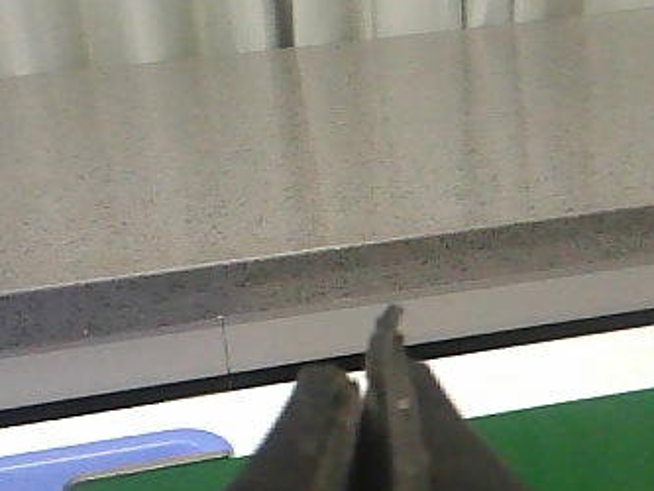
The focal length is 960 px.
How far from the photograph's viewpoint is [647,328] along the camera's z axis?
0.670 metres

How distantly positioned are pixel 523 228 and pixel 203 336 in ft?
0.732

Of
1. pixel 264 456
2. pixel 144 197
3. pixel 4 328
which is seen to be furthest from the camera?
pixel 144 197

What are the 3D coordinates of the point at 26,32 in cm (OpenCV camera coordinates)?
(-35.8, -25.5, 115.8)

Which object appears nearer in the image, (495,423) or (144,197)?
(495,423)

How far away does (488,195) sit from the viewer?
2.229ft

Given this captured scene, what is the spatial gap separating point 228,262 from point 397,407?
51.8cm

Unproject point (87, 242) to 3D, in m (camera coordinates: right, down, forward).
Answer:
(-0.165, -0.002, 0.672)

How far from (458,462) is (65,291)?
1.795 ft

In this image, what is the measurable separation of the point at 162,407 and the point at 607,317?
1.028 ft

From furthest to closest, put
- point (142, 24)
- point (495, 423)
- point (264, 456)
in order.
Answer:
1. point (142, 24)
2. point (495, 423)
3. point (264, 456)

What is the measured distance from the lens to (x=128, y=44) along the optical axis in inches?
46.56

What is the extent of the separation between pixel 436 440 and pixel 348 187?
634mm

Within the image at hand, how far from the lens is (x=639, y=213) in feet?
2.087

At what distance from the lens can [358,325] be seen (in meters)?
0.652

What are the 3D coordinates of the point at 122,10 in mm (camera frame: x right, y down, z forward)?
(-246, -283, 1162)

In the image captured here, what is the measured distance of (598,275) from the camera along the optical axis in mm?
662

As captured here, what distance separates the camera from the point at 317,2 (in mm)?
1198

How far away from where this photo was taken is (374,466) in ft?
0.361

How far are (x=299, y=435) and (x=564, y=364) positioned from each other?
572mm

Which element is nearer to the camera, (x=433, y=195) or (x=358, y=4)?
(x=433, y=195)

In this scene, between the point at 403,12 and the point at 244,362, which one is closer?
the point at 244,362

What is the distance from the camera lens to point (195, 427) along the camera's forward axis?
613 mm
